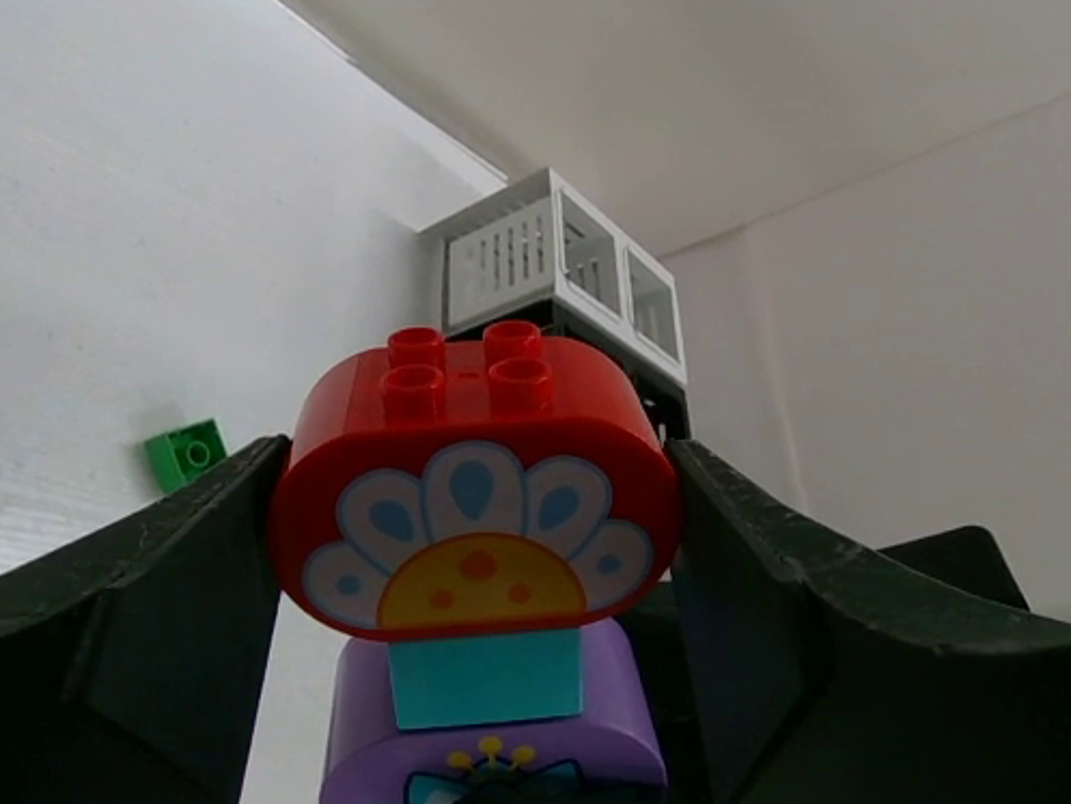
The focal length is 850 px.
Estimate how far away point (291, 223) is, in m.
0.564
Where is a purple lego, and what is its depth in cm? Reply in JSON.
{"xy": [388, 779], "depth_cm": 14.6}
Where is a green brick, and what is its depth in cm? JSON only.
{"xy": [188, 451], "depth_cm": 43.7}
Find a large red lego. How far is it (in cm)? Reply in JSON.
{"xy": [475, 488], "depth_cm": 12.1}
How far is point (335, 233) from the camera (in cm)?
59.7
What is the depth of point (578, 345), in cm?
14.6
